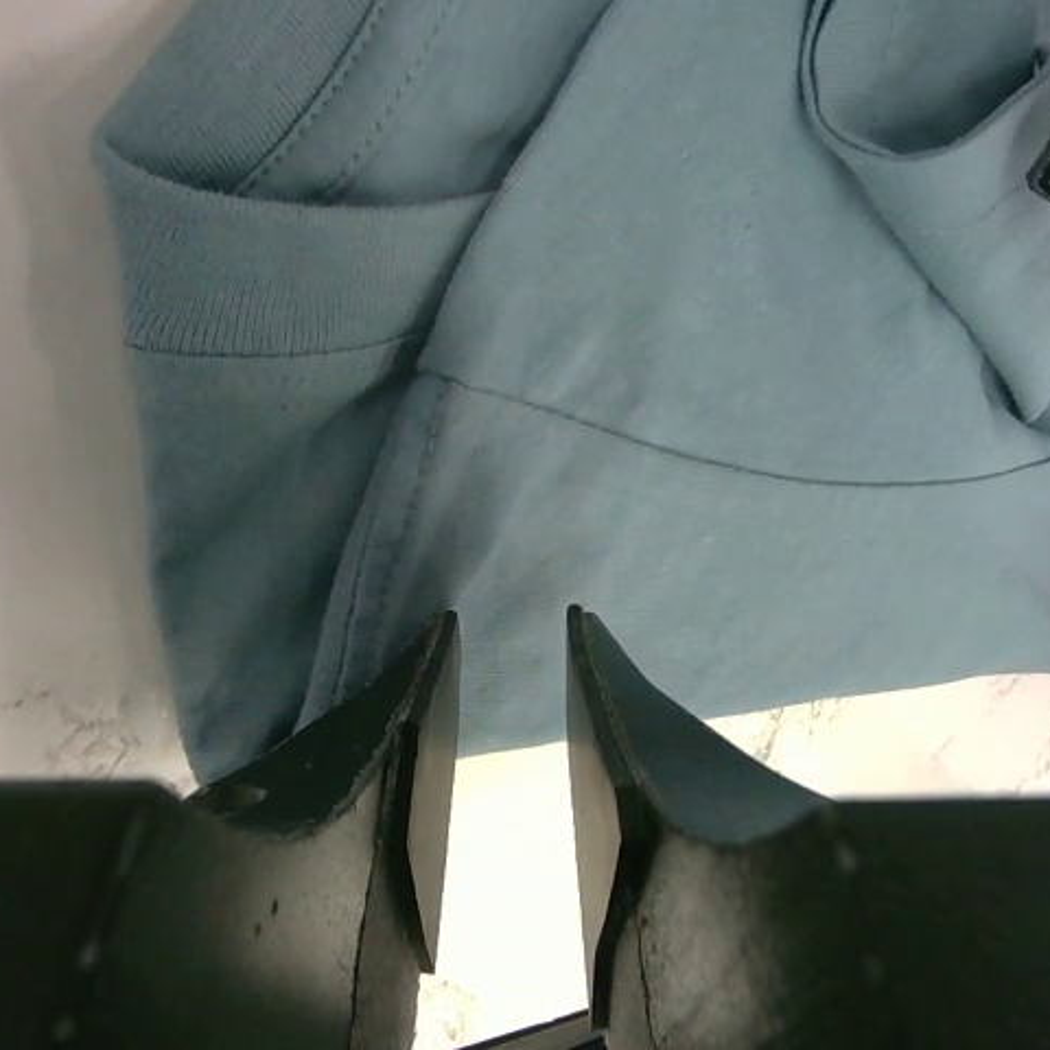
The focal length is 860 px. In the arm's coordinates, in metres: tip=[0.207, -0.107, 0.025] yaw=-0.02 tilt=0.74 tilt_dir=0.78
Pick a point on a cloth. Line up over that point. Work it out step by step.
Cloth: pixel (677, 318)
Spot straight below the gripper: (468, 605)
Gap right in the image ≈ 0.046 m
Gap up in the image ≈ 0.049 m
Image right, in the arm's axes = (cos(yaw), sin(yaw)) = (cos(-0.02), sin(-0.02)) = (1.000, -0.020)
Image up, in the arm's axes = (-sin(yaw), cos(yaw)) = (0.020, 1.000)
Move = gap right × image right + gap up × image up = 0.046 × (1.000, -0.020) + 0.049 × (0.020, 1.000) = (0.047, 0.048) m
New position = tip + move = (0.207, -0.107) + (0.047, 0.048) = (0.254, -0.059) m
Distance to move = √(0.047² + 0.048²) = 0.067 m
Lined up to begin with (within 0.02 m)? 0.067 ≥ 0.02, so no
